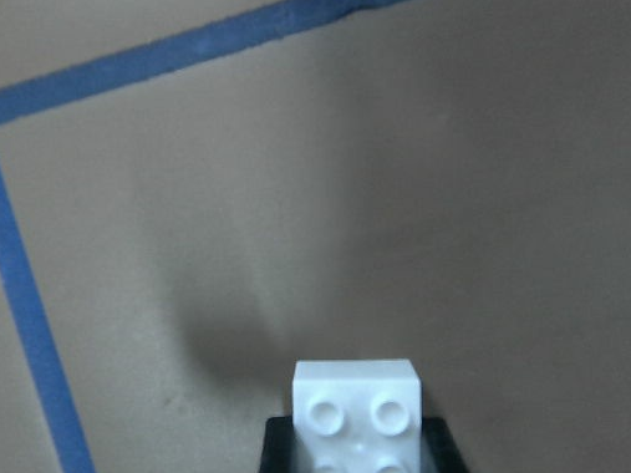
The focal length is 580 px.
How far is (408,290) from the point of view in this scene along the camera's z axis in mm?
179

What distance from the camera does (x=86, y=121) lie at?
182mm

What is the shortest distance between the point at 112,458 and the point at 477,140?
15.4cm

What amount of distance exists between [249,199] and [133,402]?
7.6 cm

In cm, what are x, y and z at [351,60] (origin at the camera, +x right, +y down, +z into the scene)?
(1.1, -5.4, 17.6)

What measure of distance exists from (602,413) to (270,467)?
0.112 meters

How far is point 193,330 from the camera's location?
18.4cm

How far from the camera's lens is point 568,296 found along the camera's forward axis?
17.7 cm

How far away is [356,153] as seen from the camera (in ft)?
0.583

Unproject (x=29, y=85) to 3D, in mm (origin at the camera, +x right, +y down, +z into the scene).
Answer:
(-90, -48, 182)

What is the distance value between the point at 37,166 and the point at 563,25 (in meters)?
0.168

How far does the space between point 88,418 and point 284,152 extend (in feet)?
0.350

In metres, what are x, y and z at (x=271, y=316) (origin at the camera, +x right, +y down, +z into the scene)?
(-0.014, 0.025, 0.183)

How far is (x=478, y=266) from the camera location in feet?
0.583

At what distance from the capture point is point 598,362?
178mm

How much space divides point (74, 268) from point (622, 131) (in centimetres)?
17.5

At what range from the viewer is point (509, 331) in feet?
0.586

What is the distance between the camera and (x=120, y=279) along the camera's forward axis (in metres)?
0.184
